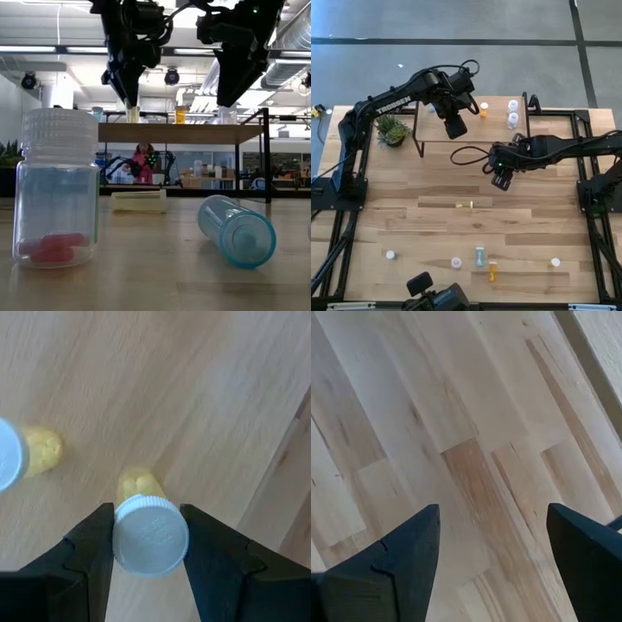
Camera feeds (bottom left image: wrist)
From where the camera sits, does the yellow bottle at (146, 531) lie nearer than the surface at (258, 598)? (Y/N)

N

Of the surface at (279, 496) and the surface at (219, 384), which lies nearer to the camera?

the surface at (219, 384)

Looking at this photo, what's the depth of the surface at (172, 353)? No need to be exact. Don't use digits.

fourteen centimetres

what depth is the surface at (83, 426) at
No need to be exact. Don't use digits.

fourteen centimetres

